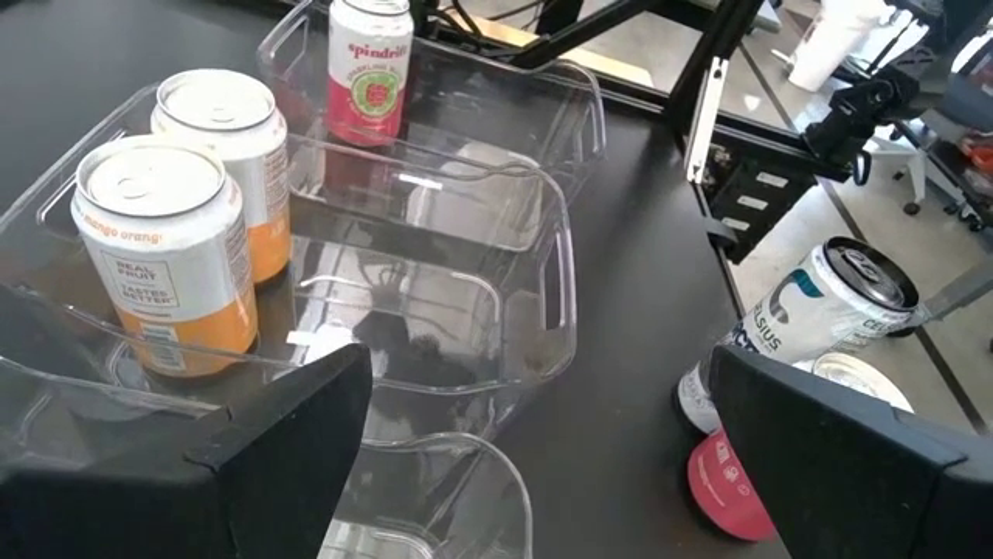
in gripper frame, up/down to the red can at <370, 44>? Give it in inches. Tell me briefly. 3.9 in up in the wrist view.
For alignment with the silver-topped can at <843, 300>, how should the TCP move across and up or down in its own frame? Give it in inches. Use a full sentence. The gripper should go 6.6 in to the right and 1.6 in down.
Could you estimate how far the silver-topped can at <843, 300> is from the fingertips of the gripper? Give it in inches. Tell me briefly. The gap is 8.9 in.
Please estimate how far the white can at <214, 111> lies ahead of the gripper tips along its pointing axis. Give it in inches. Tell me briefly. Still 7.3 in.
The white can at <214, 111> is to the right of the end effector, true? no
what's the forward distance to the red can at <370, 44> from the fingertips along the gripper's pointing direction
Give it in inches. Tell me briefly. Close to 13.3 in.
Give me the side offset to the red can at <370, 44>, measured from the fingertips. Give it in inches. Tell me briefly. Just about 4.5 in to the left.
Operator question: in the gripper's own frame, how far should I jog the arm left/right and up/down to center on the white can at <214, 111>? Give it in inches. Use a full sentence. Move the gripper 6.4 in to the left and 2.0 in up.
